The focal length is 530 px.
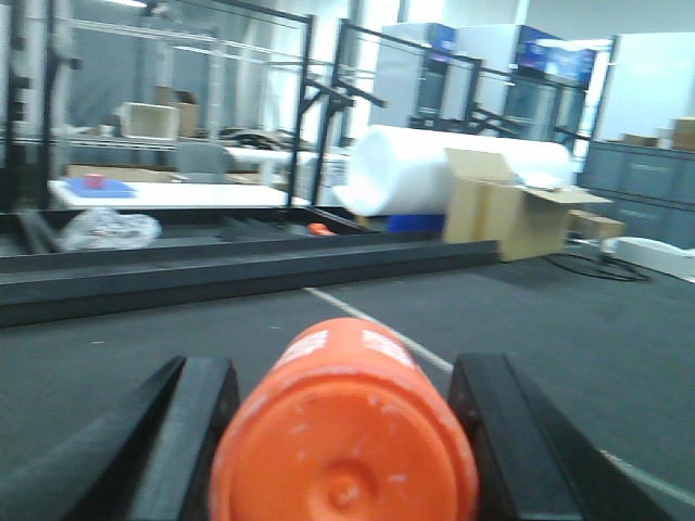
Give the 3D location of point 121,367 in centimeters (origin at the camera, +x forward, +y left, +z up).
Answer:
(79.4, 31.5, -18.9)

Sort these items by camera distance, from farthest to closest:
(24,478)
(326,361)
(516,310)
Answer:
1. (516,310)
2. (326,361)
3. (24,478)

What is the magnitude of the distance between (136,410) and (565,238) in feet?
6.23

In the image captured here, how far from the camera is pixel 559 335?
1249mm

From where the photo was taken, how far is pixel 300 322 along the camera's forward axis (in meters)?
1.03

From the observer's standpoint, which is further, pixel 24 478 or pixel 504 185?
pixel 504 185

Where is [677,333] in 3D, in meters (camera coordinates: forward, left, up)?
(1.357, -0.851, -0.237)

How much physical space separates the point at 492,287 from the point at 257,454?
1361 mm

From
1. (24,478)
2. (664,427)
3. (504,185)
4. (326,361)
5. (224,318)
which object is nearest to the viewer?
(24,478)

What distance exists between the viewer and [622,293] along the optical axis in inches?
59.70

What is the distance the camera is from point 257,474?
9.2 centimetres

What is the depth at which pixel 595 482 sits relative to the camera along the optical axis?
3.10 inches

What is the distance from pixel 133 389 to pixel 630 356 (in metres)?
1.02

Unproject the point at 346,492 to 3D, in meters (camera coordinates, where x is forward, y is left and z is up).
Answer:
(0.093, -0.002, -0.043)

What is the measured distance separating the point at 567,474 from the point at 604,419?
0.91m

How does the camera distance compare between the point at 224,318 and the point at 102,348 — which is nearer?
the point at 102,348

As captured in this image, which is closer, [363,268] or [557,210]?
[363,268]

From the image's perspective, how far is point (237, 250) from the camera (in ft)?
3.76

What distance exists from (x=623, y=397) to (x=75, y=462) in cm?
110.0

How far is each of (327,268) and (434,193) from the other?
770 mm

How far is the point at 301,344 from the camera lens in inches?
5.23

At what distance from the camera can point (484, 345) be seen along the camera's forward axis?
1.12 metres

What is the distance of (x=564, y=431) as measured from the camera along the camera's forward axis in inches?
3.68
